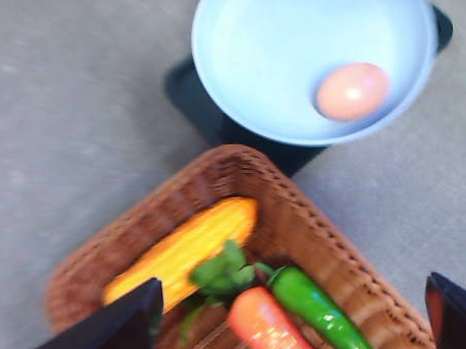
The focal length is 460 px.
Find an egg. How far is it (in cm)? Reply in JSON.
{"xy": [353, 92], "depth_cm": 34.3}
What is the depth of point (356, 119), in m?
0.35
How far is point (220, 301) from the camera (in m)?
0.37
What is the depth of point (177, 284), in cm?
34.8
